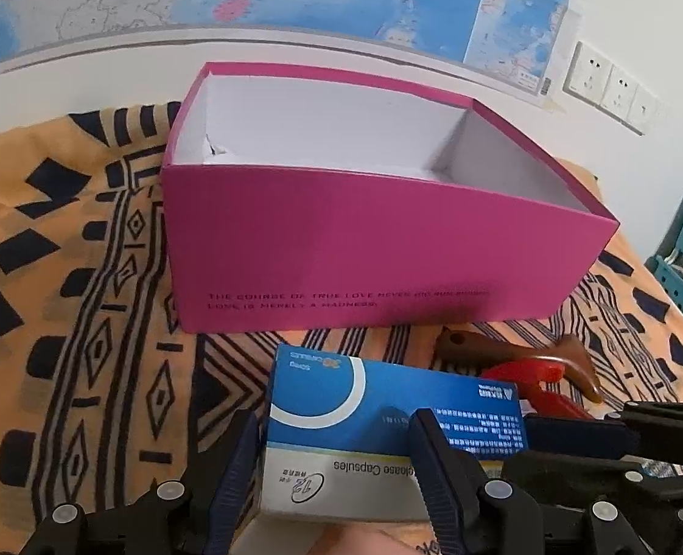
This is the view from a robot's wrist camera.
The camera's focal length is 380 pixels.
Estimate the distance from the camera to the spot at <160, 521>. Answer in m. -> 0.057 m.
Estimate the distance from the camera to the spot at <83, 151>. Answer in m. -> 0.317 m.
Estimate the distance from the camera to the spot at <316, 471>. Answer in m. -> 0.104 m.
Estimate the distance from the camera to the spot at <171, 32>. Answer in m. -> 0.302 m.
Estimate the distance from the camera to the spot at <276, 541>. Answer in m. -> 0.105 m.
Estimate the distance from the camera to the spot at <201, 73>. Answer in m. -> 0.273 m.
